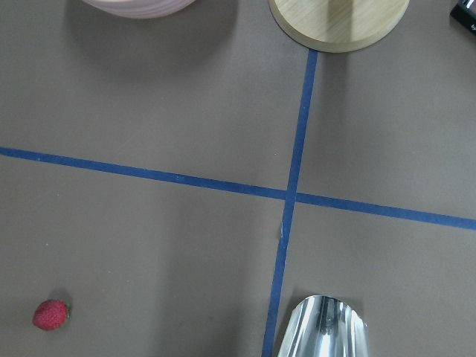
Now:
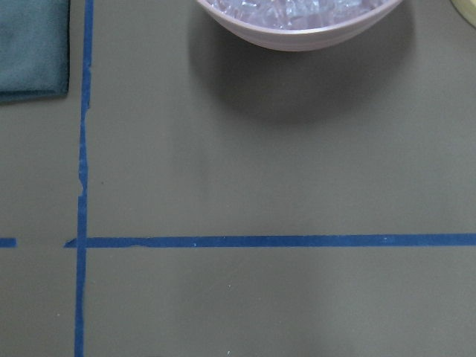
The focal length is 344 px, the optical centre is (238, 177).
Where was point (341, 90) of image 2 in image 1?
[171, 58]
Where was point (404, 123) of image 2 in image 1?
[210, 92]
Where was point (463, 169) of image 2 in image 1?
[244, 134]
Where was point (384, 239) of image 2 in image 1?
[177, 177]
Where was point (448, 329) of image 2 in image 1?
[206, 250]
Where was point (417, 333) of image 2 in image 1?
[184, 250]
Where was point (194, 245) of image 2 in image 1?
[38, 159]
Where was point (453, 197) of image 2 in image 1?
[232, 154]
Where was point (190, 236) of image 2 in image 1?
[36, 152]
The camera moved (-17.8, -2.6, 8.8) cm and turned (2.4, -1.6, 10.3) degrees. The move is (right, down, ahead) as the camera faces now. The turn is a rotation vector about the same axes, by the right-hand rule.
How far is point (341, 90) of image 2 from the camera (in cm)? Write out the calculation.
In image 1: (171, 58)
Lens distortion: small
Corrected for the turn = (171, 58) rotated by (-2.4, 1.6, -10.3) degrees = (163, 87)
Parallax in x = 163 - 341 = -178 px
Pixels from centre = 163 - 238 = -75 px
Depth = (focal length * move right - pixels from centre * move ahead) / parallax = (344 * (-17.8) - (-75) * 8.8) / (-178) = (-6123.2 - (-660)) / (-178) = -5463.2 / (-178) = 30.7 cm
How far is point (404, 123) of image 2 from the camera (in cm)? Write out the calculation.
In image 1: (210, 92)
Lens distortion: small
Corrected for the turn = (210, 92) rotated by (-2.4, 1.6, -10.3) degrees = (207, 113)
Parallax in x = 207 - 404 = -197 px
Pixels from centre = 207 - 238 = -31 px
Depth = (focal length * move right - pixels from centre * move ahead) / parallax = (344 * (-17.8) - (-31) * 8.8) / (-197) = (-6123.2 - (-272.8)) / (-197) = -5850.4 / (-197) = 29.7 cm
